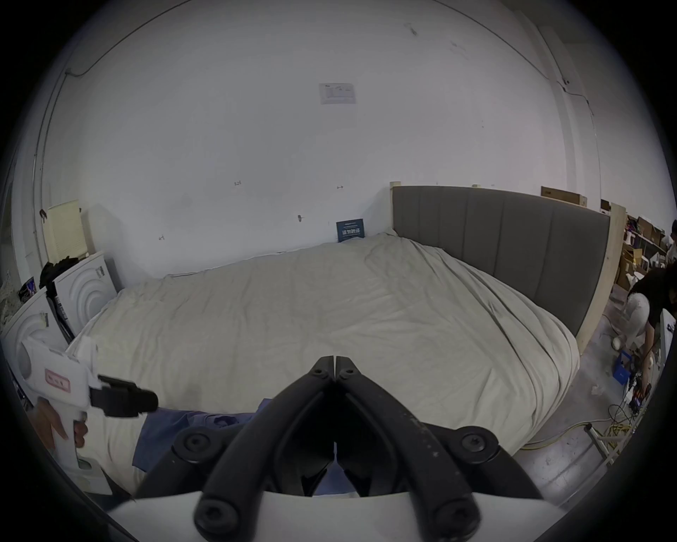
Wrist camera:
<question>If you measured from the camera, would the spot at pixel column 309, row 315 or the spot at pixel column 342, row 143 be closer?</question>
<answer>the spot at pixel column 309, row 315</answer>
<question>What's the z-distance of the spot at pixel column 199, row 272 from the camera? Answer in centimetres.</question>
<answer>100.2 cm</answer>
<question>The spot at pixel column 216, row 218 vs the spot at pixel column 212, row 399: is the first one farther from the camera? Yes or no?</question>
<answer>yes</answer>
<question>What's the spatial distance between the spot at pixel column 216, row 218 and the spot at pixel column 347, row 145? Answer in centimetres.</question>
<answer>92.0 cm</answer>
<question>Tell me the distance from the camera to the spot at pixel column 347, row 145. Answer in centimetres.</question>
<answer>107.7 cm</answer>
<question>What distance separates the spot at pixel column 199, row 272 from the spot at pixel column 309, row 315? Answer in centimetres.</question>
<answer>88.8 cm</answer>
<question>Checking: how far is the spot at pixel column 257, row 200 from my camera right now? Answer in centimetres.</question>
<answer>108.3 cm</answer>
